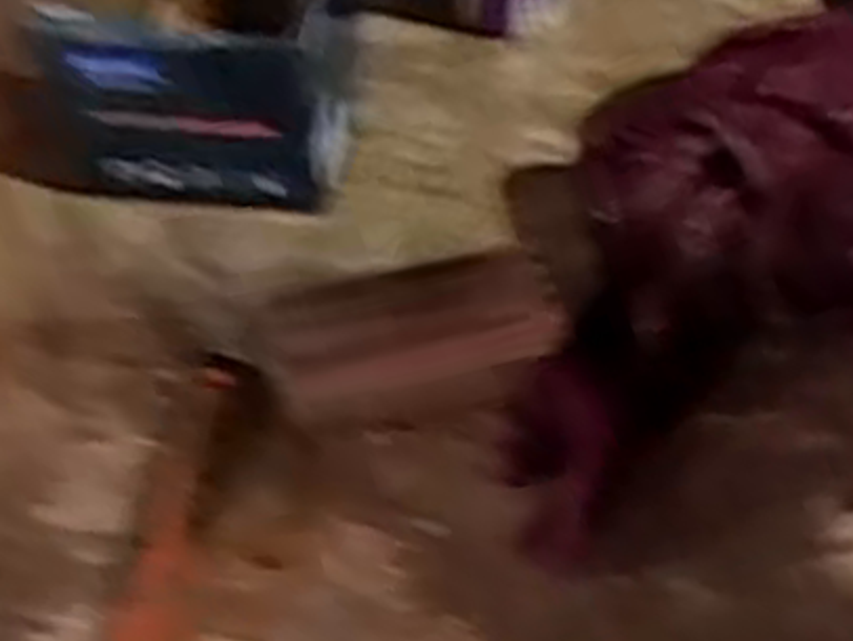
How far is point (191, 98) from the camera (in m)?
0.73
